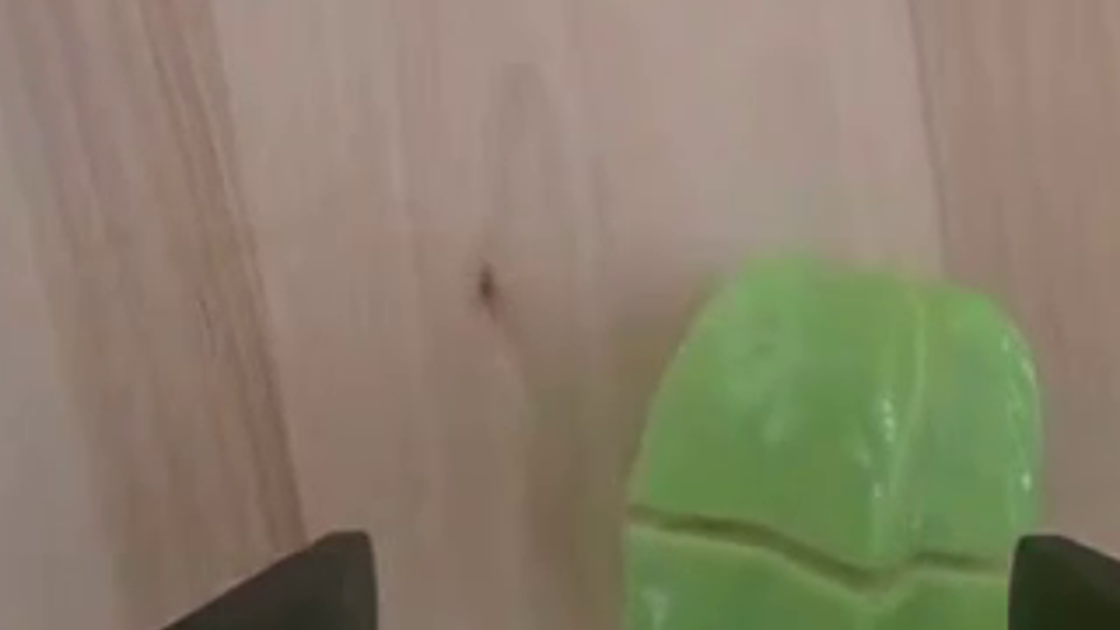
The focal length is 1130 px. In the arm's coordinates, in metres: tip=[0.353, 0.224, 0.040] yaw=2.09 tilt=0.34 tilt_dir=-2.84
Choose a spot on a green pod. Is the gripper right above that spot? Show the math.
Green pod: pixel (845, 428)
Where the gripper would land: (697, 548)
Gap right in the picture ≈ 0.016 m
Gap up in the picture ≈ 0.014 m
Picture right, in the arm's axes = (cos(yaw), sin(yaw)) = (cos(2.09), sin(2.09)) = (-0.496, 0.868)
Picture up, in the arm's axes = (-sin(yaw), cos(yaw)) = (-0.868, -0.496)
Move = gap right * picture right + gap up * picture up = 0.016 * (-0.496, 0.868) + 0.014 * (-0.868, -0.496) = (-0.020, 0.007) m
New position = tip + move = (0.353, 0.224) + (-0.020, 0.007) = (0.333, 0.231) m
Distance to move = sqrt((-0.020)^2 + 0.007^2) = 0.021 m
Lined up (within 0.02 m)? 0.021 >= 0.02, so no
